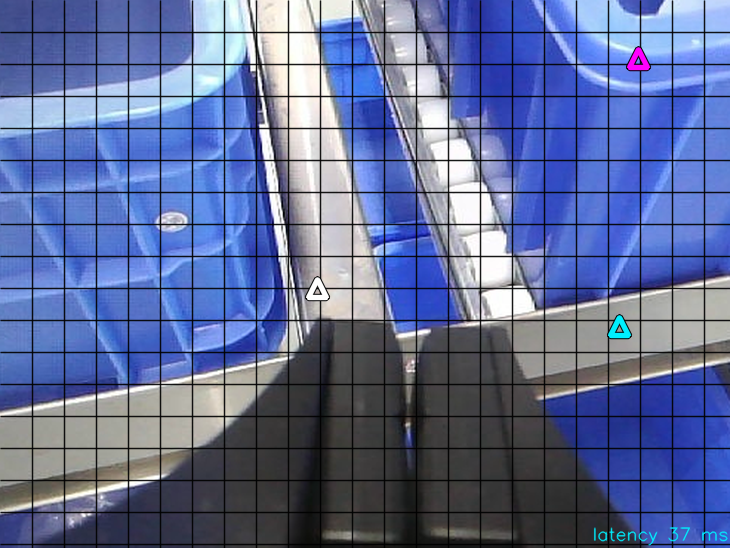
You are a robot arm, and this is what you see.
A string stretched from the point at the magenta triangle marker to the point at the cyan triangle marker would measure 159 millimetres.
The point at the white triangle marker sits 341 millimetres from the camera.
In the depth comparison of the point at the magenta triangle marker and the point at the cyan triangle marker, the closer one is the point at the magenta triangle marker.
